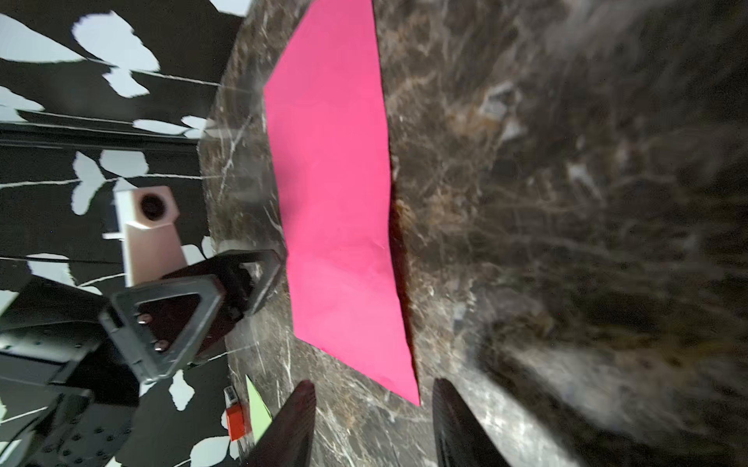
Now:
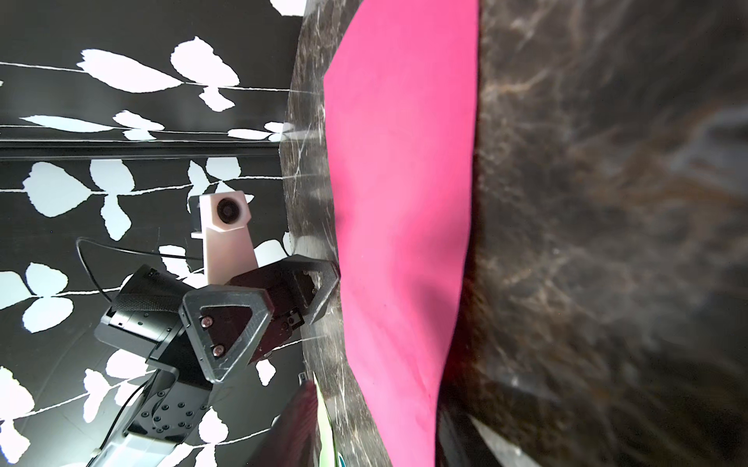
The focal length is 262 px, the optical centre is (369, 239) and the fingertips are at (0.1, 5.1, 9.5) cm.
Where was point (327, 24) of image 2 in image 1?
[276, 27]
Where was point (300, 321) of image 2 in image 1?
[240, 315]
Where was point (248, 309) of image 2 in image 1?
[195, 297]
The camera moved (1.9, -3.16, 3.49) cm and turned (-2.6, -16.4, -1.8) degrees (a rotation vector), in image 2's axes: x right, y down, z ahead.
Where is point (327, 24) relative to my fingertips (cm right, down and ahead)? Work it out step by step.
Match in image 1: (276, 27)
Lens distortion: small
With the camera's turn undone = (276, 27) rotated by (2.6, 16.4, 1.8) degrees = (359, 17)
Parallax in x = 359 − 327 = 32 px
Pixels from centre = 359 − 369 = -10 px
Depth = (focal length × move right − pixels from centre × move ahead) ÷ parallax = (262 × 1.9 − (-10) × 3.49) ÷ 32 = (497.8 − (-34.9)) ÷ 32 = 532.7 ÷ 32 = 16.6 cm
Right of the camera ≈ -2.7 cm
Down from the camera ≈ -12.7 cm
From the fingertips = (right, down, depth) − fingertips = (-2.7, -12.7, 16.6) − (0.1, 5.1, 9.5) = (-2.8, -17.8, 7.1) cm
Would the fingertips close on that exact spot? no
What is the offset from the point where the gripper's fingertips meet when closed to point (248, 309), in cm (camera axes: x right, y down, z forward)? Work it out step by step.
Match in image 1: (195, 297)
Lens distortion: small
With the camera's turn undone = (195, 297) rotated by (2.6, 16.4, 1.8) degrees = (288, 274)
Parallax in x = 288 − 248 = 40 px
Pixels from centre = 288 − 369 = -81 px
Depth = (focal length × move right − pixels from centre × move ahead) ÷ parallax = (262 × 1.9 − (-81) × 3.49) ÷ 40 = (497.8 − (-282.69)) ÷ 40 = 780.49 ÷ 40 = 19.5 cm
Right of the camera ≈ -9.0 cm
Down from the camera ≈ 4.8 cm
From the fingertips = (right, down, depth) − fingertips = (-9.0, 4.8, 19.5) − (0.1, 5.1, 9.5) = (-9.1, -0.3, 10.0) cm
Would the fingertips close on that exact spot? no
